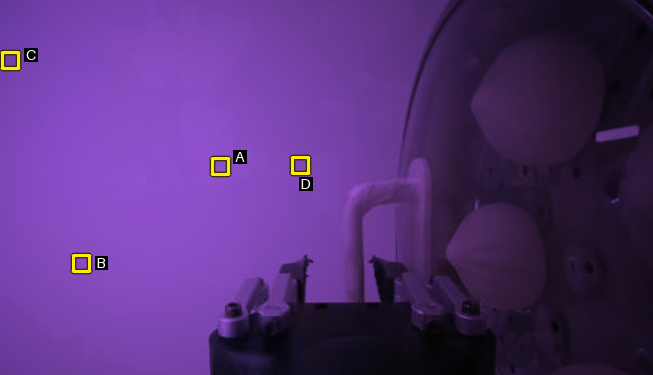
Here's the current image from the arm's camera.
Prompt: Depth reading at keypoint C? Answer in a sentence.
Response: Relative to the camera, keypoint C sits at a depth of 526 mm.

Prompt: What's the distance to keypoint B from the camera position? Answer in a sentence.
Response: The estimated depth of keypoint B from the camera is 485 mm.

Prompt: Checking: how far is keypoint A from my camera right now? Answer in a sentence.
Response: In this image, the depth of keypoint A is roughly 515 mm.

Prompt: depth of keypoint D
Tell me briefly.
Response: The camera depth at keypoint D is 521 mm.

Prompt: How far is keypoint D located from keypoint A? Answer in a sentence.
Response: The vector from keypoint D to keypoint A has a length of 116 mm.

